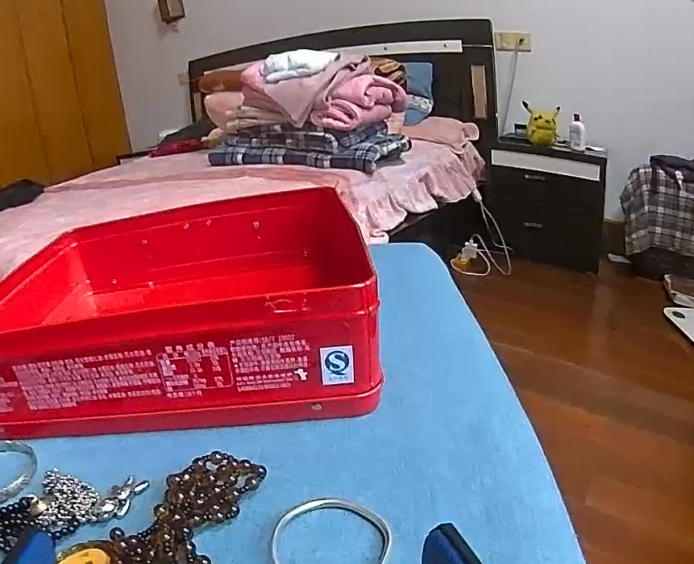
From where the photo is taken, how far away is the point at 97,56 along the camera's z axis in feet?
10.57

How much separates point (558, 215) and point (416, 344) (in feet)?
5.82

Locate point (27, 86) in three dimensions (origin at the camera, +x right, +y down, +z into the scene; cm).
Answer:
(-208.8, -151.8, 277.4)

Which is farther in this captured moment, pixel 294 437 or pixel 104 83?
pixel 104 83

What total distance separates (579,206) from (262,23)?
6.600 feet

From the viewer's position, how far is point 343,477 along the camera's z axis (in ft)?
0.65

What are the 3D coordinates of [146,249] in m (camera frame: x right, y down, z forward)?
(-0.177, -0.034, 0.420)

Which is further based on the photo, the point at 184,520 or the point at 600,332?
the point at 600,332

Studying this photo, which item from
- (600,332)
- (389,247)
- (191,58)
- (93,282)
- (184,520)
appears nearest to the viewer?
(184,520)

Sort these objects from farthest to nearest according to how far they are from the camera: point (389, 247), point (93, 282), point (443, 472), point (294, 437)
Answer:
point (389, 247) > point (93, 282) > point (294, 437) > point (443, 472)

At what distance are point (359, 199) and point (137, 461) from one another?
1197 millimetres

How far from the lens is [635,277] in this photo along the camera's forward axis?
187.1 centimetres

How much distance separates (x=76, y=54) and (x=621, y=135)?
11.521 ft

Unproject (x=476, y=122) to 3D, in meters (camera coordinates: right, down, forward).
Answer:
(0.633, -0.769, 2.224)

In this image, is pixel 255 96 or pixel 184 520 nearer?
pixel 184 520

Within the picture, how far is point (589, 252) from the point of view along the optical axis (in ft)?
6.01

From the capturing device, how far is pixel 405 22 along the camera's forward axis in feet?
7.36

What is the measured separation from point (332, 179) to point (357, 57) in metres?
0.44

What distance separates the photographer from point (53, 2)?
2803 millimetres

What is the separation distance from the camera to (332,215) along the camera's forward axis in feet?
1.32

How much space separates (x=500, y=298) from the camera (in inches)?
64.71

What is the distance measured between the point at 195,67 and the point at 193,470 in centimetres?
333.7

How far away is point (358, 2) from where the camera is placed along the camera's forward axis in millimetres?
2350
